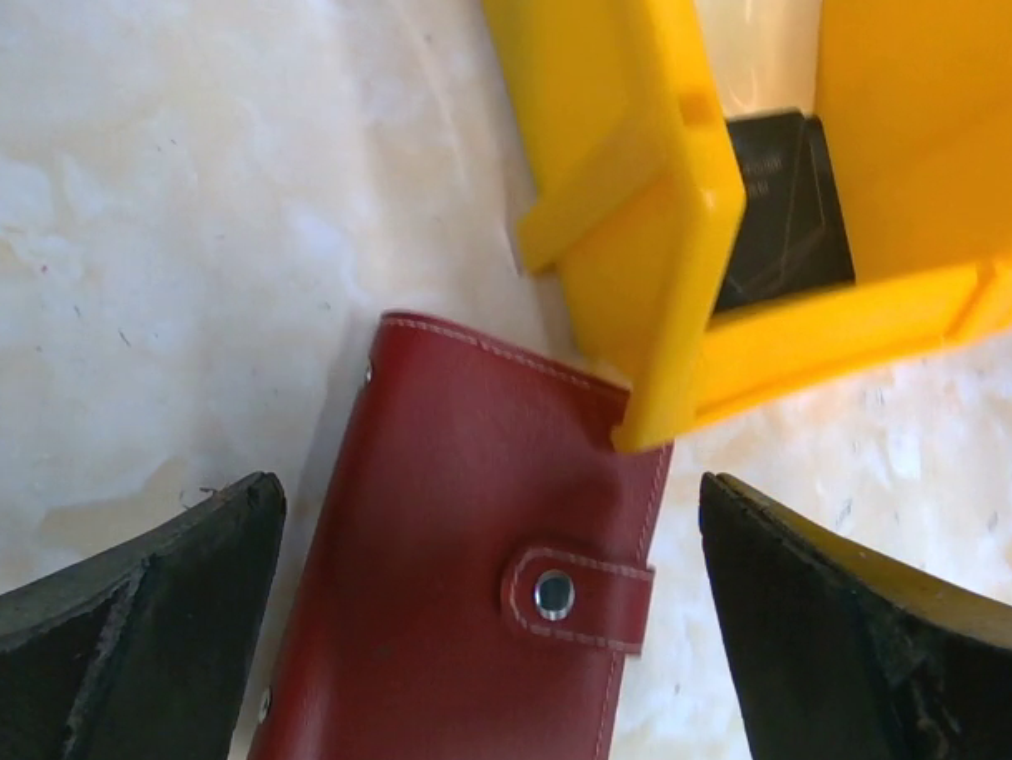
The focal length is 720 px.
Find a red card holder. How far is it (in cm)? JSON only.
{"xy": [464, 627], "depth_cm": 15.0}
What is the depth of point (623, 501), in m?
0.164
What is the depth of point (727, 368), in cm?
15.5
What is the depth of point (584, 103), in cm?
16.3
